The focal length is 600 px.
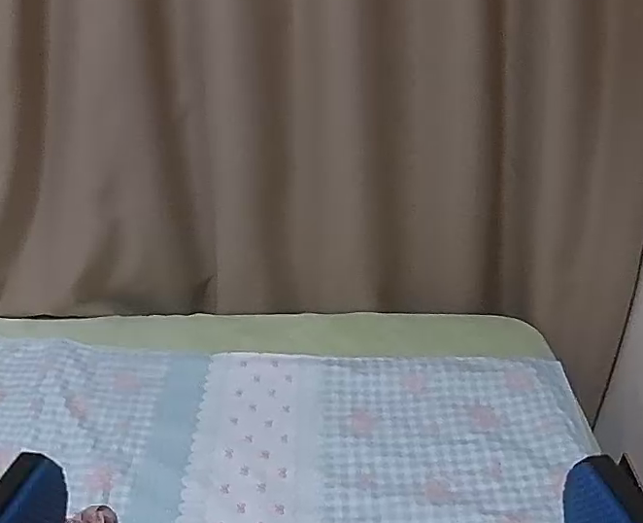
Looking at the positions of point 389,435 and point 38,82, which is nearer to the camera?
point 389,435

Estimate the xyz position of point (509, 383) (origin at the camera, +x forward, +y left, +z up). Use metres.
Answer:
(0.828, -0.273, -0.175)

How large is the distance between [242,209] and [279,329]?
20.1 centimetres

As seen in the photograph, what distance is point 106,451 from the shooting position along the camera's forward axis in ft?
2.356

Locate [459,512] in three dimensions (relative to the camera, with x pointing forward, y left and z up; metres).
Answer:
(0.633, -0.160, -0.286)

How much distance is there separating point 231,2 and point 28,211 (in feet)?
1.581

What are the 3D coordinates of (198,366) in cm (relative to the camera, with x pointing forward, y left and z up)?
(87.3, 18.3, -15.6)

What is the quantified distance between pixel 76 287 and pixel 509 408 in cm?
72.1

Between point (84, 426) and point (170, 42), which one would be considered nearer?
point (84, 426)

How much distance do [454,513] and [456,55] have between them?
1.964 feet

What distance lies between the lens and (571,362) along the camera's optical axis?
3.214 ft

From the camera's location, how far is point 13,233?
928 millimetres

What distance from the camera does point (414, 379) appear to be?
0.846 meters

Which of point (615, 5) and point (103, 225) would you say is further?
point (103, 225)

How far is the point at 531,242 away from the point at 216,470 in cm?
59.1

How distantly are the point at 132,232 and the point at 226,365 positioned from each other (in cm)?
27.5

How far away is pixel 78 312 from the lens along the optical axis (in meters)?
0.993

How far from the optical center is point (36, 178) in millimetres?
905

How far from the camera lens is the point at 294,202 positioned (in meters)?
0.961

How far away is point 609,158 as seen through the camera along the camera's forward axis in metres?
0.805

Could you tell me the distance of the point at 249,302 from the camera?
40.47 inches
